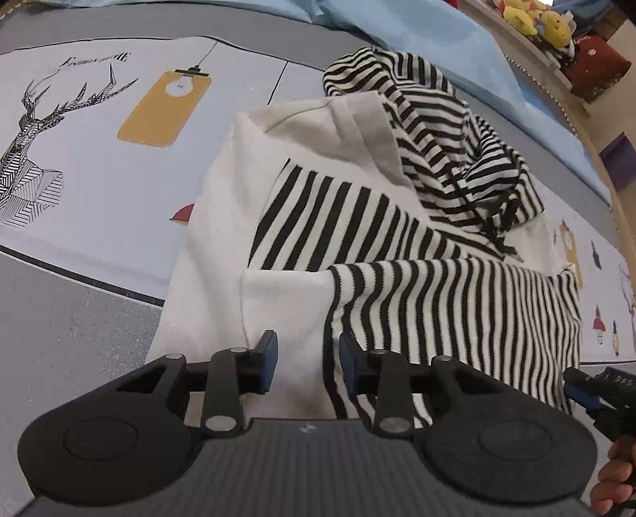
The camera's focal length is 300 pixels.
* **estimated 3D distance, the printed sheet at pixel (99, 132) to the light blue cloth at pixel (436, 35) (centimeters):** 58.7
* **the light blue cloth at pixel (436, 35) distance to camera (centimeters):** 40.8
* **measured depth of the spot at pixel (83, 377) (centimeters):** 15.6
